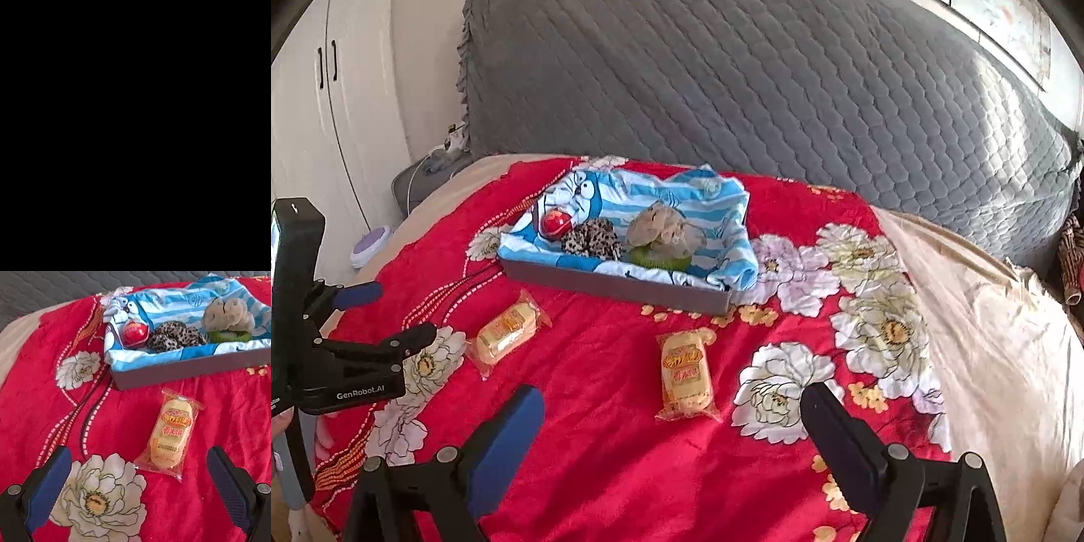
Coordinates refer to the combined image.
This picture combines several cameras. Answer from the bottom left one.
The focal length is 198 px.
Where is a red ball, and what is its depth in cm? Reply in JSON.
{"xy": [135, 331], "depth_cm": 31.8}
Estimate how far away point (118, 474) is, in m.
0.215
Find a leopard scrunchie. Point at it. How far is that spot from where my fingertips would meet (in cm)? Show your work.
Where the fingertips would meet: pixel (140, 445), depth ≈ 13.1 cm
Leopard scrunchie: pixel (176, 336), depth ≈ 31.5 cm
Ahead = object depth - fingertip depth = 31.5 - 13.1 = 18.4 cm
Right of the fingertips ≈ 5.8 cm
Down from the fingertips ≈ -13.1 cm
Straight-line distance = √(ahead² + right² + down²) = √(18.4² + 5.8² + (-13.1)²) = 23.3 cm
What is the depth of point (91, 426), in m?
0.258
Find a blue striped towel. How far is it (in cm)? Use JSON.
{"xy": [176, 303], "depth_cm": 40.3}
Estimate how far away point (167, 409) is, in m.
0.234
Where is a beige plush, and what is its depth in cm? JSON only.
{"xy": [227, 315], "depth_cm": 27.3}
